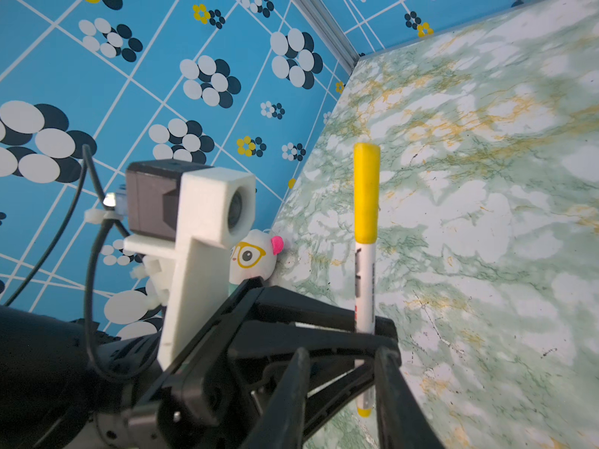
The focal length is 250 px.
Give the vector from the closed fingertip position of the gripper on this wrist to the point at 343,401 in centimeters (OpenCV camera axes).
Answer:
(1.0, 3.7, 3.5)

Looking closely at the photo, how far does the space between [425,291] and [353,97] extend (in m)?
0.47

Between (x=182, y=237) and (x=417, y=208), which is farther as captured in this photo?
(x=417, y=208)

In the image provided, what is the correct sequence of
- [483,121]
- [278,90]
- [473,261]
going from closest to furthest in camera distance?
[473,261]
[483,121]
[278,90]

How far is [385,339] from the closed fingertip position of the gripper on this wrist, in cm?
4.2

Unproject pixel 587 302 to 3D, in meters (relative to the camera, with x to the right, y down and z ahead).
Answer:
(0.245, 0.062, 0.182)

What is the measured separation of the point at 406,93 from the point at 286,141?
32.2 cm

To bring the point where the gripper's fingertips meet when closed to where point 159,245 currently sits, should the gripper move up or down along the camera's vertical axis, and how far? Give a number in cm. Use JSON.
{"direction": "up", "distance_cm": 4.0}

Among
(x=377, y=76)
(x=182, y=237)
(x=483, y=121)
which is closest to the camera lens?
(x=182, y=237)

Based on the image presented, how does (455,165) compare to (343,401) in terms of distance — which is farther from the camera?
(455,165)

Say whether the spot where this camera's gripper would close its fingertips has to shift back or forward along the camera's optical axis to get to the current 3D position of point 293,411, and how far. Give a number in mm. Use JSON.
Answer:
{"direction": "back", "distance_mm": 22}

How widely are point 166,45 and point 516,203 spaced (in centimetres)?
63.1

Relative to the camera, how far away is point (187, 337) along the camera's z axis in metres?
0.13

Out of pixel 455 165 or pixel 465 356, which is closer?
pixel 465 356

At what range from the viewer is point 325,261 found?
443mm

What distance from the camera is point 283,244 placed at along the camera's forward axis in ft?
1.85

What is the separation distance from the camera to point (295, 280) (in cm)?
48.8

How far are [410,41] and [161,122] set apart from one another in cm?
54.8

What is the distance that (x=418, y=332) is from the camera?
28.0cm

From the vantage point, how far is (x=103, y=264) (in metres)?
0.56

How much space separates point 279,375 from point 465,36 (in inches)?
21.56

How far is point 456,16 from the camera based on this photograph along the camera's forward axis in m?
0.43

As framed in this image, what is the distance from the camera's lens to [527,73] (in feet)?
0.95

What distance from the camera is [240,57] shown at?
0.57 meters

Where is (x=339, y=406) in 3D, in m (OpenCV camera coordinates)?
(0.022, 0.088, 0.130)

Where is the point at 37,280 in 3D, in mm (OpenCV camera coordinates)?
(-460, 92, 520)

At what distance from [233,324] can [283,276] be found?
384 mm
